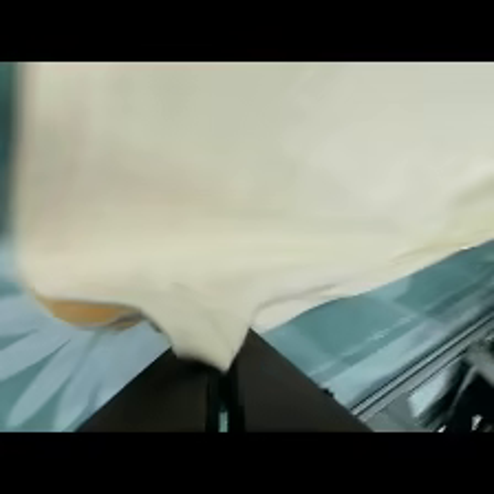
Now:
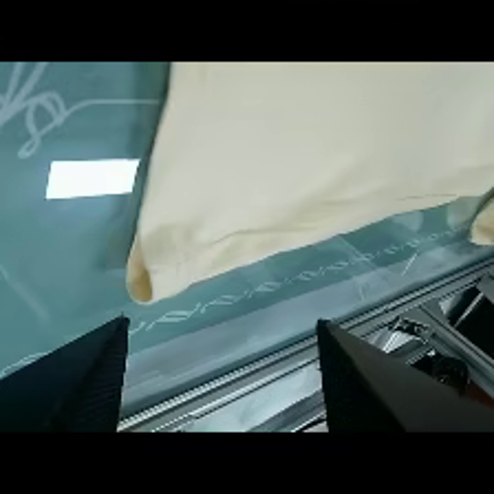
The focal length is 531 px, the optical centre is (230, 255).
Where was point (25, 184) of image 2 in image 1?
out of view
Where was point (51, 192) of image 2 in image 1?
out of view
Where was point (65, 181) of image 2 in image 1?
out of view
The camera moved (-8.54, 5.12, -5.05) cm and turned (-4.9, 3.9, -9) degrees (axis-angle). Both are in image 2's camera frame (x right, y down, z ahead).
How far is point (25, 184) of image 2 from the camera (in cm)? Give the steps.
Match in image 1: out of view, so can't triangulate
Estimated depth: about 17.4 cm
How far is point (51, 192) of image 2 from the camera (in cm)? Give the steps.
Match in image 1: out of view, so can't triangulate
Estimated depth: about 18.3 cm
